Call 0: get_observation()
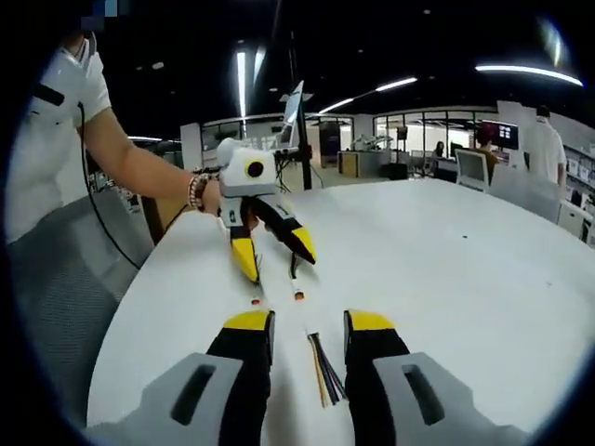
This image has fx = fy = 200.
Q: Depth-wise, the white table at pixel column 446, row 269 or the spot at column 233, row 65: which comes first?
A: white table at pixel column 446, row 269
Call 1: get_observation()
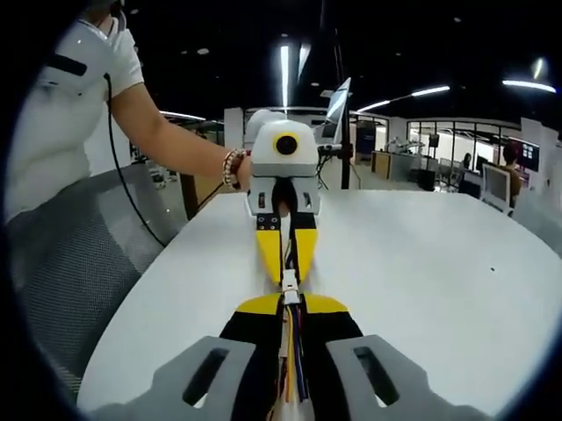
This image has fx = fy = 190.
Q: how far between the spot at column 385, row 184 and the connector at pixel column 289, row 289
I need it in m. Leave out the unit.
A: 4.57
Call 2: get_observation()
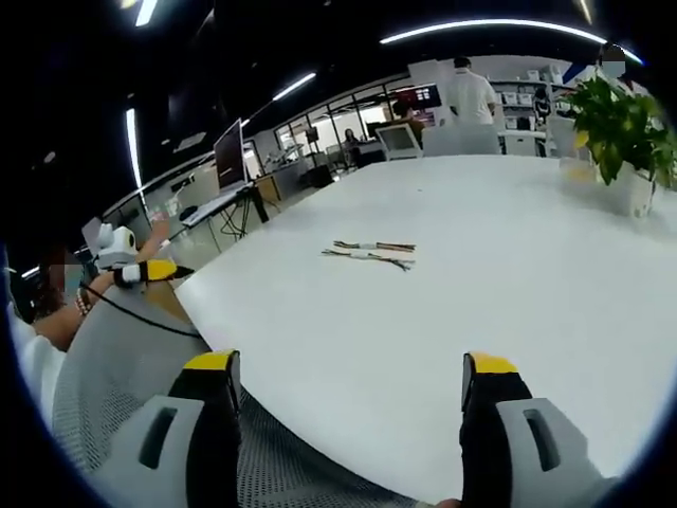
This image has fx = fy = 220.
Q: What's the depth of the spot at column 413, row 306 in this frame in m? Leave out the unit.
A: 0.24
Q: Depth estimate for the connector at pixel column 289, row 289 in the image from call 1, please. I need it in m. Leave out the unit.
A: 0.13
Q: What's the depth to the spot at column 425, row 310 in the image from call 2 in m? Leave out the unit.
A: 0.23
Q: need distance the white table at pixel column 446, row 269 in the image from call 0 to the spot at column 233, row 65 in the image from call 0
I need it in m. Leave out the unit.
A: 4.16
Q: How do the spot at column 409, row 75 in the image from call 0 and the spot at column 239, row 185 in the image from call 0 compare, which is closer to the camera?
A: spot at column 239, row 185 in the image from call 0
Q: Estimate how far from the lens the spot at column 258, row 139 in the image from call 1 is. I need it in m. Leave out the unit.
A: 0.19
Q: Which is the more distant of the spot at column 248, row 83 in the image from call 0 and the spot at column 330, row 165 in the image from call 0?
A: spot at column 330, row 165 in the image from call 0
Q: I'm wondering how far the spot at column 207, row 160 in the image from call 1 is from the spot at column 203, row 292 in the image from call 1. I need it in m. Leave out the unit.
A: 0.21
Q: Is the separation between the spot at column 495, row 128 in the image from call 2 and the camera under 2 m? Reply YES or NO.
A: YES.
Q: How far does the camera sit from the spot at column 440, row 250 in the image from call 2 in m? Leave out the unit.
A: 0.32
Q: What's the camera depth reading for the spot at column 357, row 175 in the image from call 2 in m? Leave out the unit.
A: 1.05
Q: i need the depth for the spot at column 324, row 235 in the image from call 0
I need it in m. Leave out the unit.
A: 0.35
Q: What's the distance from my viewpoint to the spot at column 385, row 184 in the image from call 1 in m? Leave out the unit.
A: 3.98
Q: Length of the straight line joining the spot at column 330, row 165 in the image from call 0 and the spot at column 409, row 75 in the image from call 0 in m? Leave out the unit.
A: 3.60
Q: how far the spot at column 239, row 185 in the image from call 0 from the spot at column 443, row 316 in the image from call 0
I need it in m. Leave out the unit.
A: 0.29
